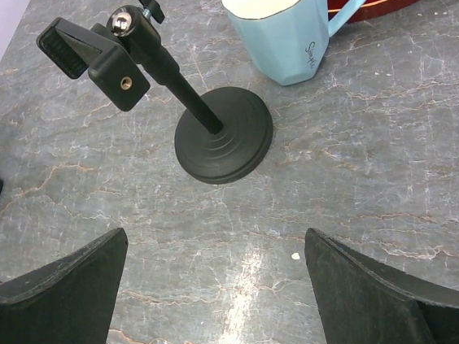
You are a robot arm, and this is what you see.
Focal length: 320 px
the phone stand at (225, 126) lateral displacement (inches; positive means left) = -0.4
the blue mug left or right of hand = right
